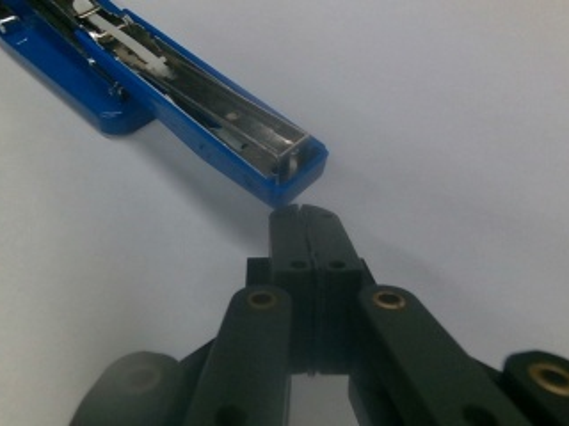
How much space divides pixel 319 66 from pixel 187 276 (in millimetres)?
128

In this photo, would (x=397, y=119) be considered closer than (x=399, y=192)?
No

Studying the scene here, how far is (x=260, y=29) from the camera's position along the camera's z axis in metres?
0.212

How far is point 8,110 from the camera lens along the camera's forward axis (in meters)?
0.167

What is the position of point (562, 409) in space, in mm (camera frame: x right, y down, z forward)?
(35, 25, 50)

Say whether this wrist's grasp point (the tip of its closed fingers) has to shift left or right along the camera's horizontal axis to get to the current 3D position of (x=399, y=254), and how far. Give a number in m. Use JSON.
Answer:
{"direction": "right", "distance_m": 0.038}

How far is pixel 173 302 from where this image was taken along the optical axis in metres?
0.128

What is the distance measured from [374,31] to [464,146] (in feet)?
0.291

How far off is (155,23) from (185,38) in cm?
2.2

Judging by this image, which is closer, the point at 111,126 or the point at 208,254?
the point at 208,254

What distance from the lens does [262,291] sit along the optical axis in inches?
2.85

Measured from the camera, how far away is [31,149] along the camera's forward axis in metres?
0.156

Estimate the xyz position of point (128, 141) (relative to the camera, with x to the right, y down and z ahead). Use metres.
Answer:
(-0.067, -0.031, 0.163)

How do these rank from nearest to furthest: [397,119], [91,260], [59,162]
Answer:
[91,260] < [59,162] < [397,119]

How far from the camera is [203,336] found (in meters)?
0.123

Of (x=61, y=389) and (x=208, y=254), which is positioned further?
(x=208, y=254)

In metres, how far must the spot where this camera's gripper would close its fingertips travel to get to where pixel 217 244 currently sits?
0.040

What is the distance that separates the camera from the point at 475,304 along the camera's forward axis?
13.6 cm

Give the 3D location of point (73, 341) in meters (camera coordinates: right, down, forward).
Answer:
(-0.066, 0.041, 0.118)

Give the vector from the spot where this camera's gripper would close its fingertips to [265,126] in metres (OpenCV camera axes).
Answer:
(-0.009, -0.034, 0.010)

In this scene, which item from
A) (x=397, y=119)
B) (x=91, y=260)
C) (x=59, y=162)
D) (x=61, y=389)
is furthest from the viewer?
(x=397, y=119)

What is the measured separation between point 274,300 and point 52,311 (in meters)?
0.093

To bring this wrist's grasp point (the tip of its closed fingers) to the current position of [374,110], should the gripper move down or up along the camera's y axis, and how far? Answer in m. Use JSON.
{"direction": "up", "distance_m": 0.055}

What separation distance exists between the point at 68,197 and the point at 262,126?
0.083 metres

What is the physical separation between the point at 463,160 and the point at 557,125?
5.7 centimetres

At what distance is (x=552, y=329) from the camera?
13.3 cm

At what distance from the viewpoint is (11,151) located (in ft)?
0.510
